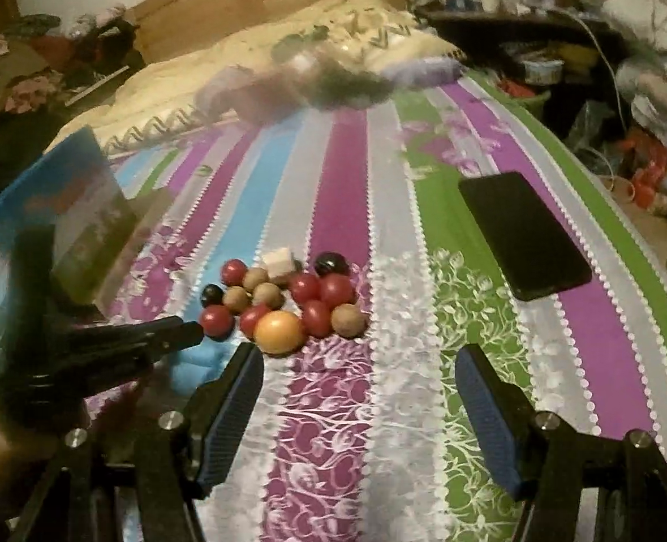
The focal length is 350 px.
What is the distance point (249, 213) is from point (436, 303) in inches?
10.35

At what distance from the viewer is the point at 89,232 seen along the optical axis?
1.145 feet

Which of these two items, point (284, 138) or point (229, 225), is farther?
point (284, 138)

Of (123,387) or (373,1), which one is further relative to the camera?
(373,1)

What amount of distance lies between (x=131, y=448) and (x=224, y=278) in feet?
0.870

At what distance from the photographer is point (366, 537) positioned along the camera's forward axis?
15.3cm

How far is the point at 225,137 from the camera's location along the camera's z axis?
2.158ft

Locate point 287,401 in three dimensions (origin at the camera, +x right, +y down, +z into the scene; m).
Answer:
(-0.033, 0.093, 0.236)

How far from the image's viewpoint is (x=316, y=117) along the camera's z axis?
0.604 metres

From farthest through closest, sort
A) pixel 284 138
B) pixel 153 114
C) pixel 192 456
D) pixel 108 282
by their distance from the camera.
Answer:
pixel 153 114, pixel 284 138, pixel 108 282, pixel 192 456

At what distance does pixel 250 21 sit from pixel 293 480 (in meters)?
1.835

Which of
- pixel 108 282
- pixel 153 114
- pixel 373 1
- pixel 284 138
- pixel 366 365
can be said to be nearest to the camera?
pixel 366 365

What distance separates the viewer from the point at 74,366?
143 millimetres

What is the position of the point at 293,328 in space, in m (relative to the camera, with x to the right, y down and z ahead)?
(-0.030, 0.043, 0.259)

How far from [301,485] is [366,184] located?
32.0 centimetres

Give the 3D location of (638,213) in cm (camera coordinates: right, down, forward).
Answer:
(107.6, -20.2, 86.8)

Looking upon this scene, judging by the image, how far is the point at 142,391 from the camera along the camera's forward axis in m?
0.267

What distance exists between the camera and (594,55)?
83.0 cm

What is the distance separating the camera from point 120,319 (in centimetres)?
33.2

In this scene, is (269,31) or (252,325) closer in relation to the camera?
(252,325)

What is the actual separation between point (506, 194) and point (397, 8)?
1.512 m

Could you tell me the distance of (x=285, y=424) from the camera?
0.221 metres

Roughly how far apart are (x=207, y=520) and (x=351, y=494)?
0.099m
